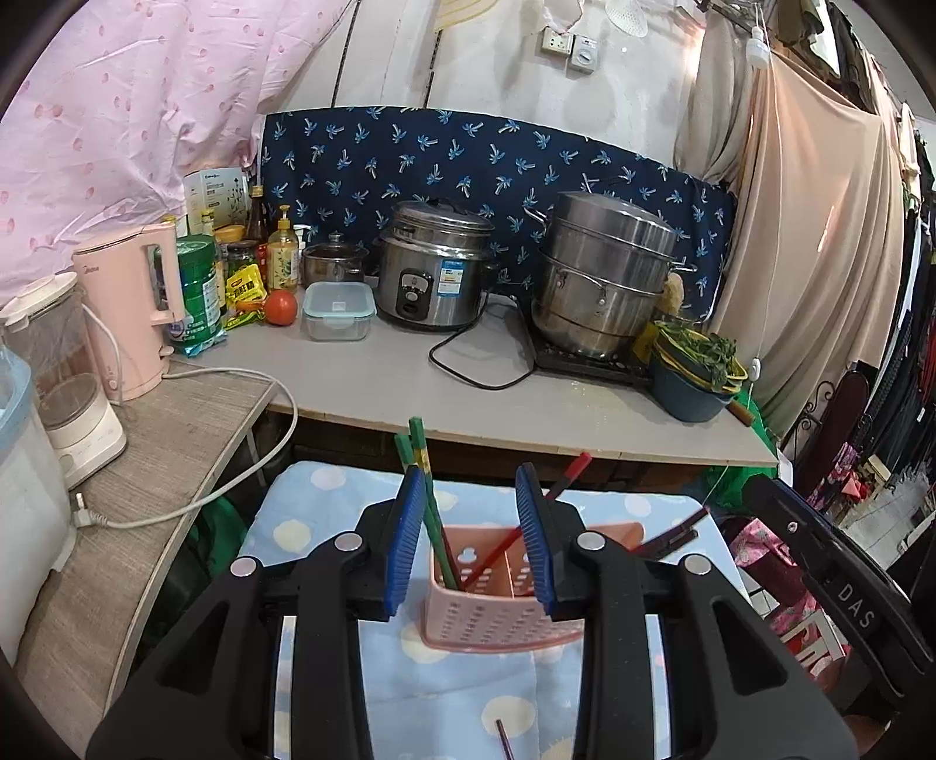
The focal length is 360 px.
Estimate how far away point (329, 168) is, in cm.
83.0
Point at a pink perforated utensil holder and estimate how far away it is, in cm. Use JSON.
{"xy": [497, 620], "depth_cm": 23.9}
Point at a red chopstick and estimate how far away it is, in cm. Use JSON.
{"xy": [565, 482], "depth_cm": 24.5}
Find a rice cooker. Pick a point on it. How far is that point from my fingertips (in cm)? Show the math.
Where the fingertips would meet: at (468, 472), depth: about 13.1 cm
Rice cooker: at (433, 274), depth: about 70.1 cm
Forward = object depth - fingertip depth = 70.1 - 13.1 = 57.0 cm
Right of the fingertips: about -7.1 cm
Down from the fingertips: about -24.6 cm
Distance = sqrt(forward^2 + right^2 + down^2) = sqrt(57.0^2 + (-7.1)^2 + (-24.6)^2) = 62.5 cm
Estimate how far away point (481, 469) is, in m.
0.677
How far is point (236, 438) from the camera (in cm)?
38.2
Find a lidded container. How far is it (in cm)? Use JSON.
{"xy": [337, 309], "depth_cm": 65.3}
